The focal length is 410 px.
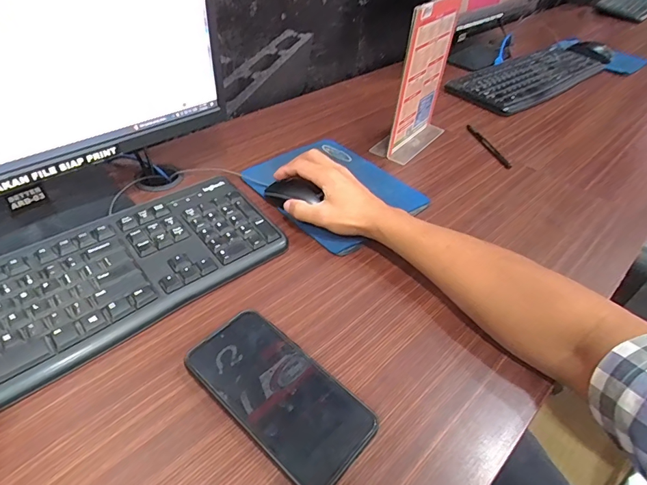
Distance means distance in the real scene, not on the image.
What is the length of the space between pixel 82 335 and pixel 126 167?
304mm

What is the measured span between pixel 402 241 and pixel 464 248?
0.066 meters

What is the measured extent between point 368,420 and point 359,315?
0.114 m

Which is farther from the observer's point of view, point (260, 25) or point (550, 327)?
point (260, 25)

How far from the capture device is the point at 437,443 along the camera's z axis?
0.332 m

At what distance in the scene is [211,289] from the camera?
42.7 cm

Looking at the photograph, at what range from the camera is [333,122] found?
0.728 m

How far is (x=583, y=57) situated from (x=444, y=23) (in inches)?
31.36

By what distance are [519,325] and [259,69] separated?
1.983 ft

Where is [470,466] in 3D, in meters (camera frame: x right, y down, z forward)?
(0.114, 0.174, 0.322)

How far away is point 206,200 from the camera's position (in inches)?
19.83

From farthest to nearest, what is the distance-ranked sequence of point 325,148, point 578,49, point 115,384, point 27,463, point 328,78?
point 578,49, point 328,78, point 325,148, point 115,384, point 27,463

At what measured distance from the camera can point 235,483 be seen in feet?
0.994

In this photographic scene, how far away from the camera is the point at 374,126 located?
0.712m

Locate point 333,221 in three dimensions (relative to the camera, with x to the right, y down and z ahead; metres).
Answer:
(0.011, -0.024, 0.474)

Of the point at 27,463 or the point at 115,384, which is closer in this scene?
the point at 27,463

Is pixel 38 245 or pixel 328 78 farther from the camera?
pixel 328 78

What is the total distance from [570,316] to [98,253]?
17.70 inches

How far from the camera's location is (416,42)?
543mm

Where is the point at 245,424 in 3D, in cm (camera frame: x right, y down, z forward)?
(-6.1, 14.4, 32.7)

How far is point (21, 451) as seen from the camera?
0.308 metres

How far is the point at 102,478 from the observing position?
0.297 metres

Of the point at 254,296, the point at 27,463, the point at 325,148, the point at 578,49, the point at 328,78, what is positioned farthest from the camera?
the point at 578,49
